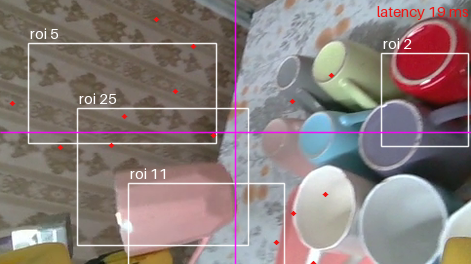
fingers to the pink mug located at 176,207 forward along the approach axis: 207 millimeters
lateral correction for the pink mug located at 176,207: left
